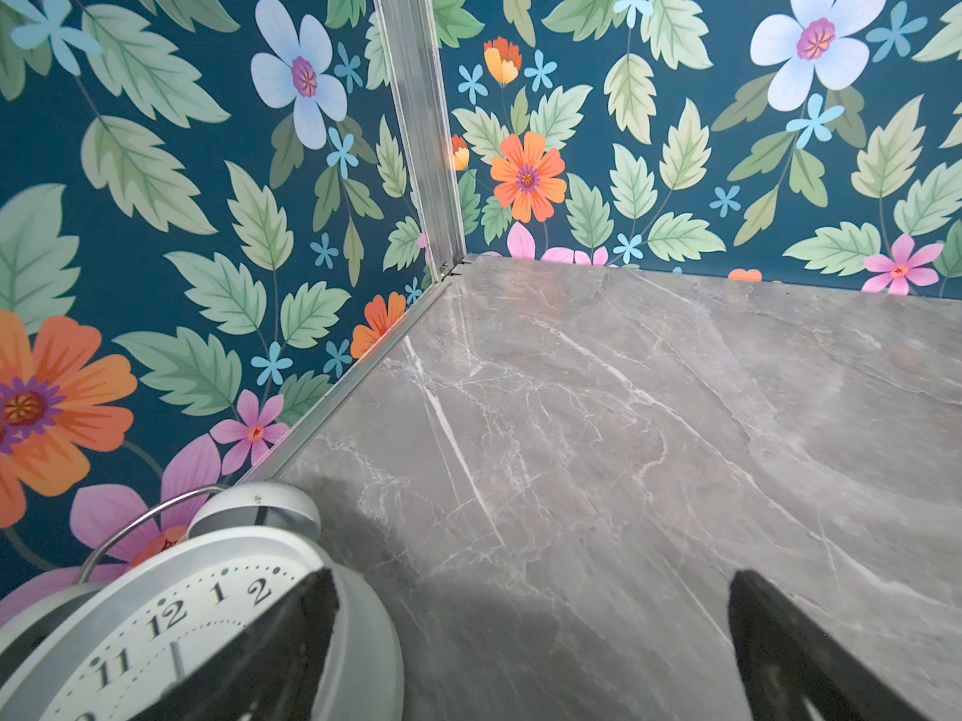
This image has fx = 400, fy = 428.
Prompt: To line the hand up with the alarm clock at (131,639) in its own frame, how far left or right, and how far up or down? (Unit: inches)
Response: 5.1 in left, then 1.8 in down.

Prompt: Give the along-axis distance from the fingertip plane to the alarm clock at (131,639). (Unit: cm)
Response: 2.0 cm.

